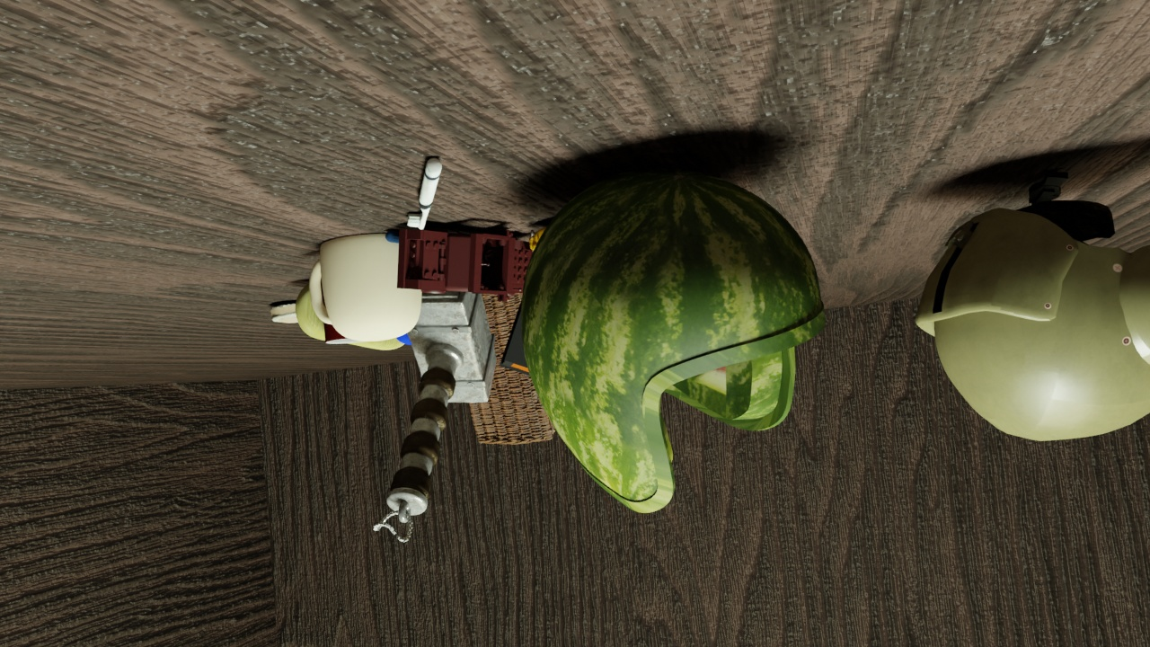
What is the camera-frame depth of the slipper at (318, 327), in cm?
109.6
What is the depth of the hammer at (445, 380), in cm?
88.7
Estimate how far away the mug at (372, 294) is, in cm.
83.6
